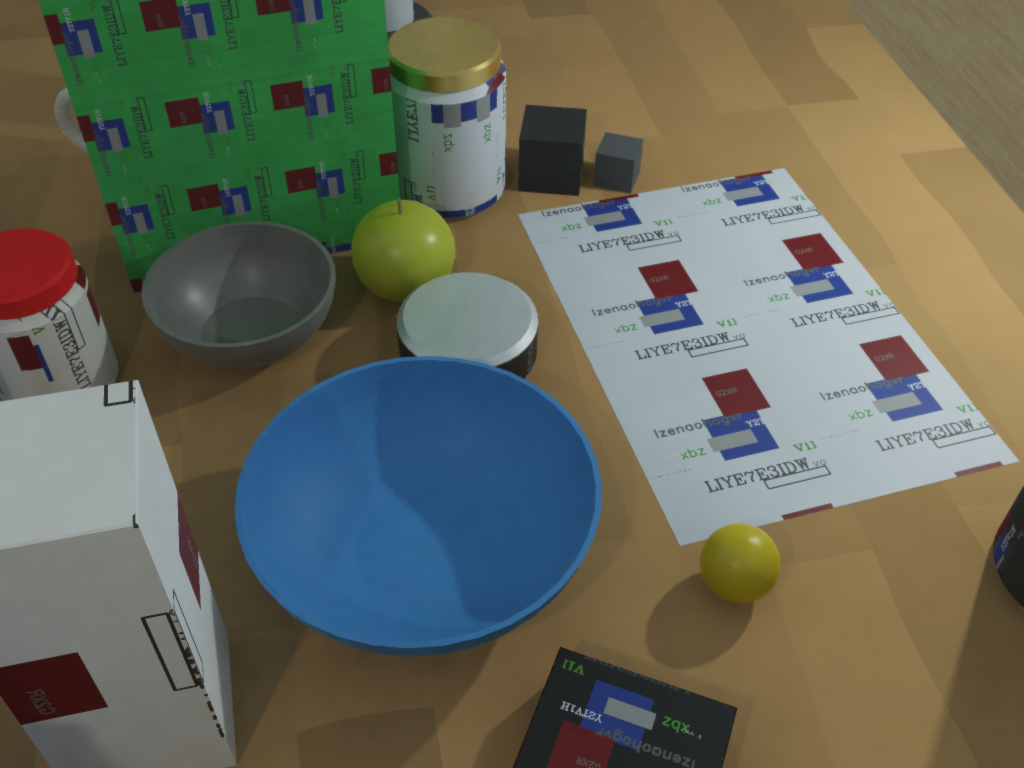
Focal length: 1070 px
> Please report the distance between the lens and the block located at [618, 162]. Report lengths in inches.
~30 in.
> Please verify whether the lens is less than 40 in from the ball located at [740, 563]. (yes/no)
Yes.
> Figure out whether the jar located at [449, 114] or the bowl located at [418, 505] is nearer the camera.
The bowl.
